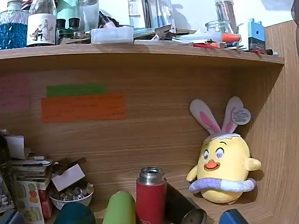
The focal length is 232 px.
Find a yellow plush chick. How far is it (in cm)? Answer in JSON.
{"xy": [222, 170], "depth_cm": 50.8}
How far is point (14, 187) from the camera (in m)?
0.411
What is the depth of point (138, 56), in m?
0.387
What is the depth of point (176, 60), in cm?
44.4
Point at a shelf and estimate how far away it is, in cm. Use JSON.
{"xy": [100, 53], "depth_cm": 34.1}
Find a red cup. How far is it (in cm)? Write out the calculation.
Position in the image: (151, 200)
Endpoints: (136, 199), (165, 199)
Size in the image = 165 - 136 = 29 px
Physical size ≈ 5.9 cm
Depth = focal length * physical size / size in the image = 232 * 5.9 / 29 = 47.2 cm
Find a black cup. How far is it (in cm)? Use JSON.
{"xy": [185, 215], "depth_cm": 41.7}
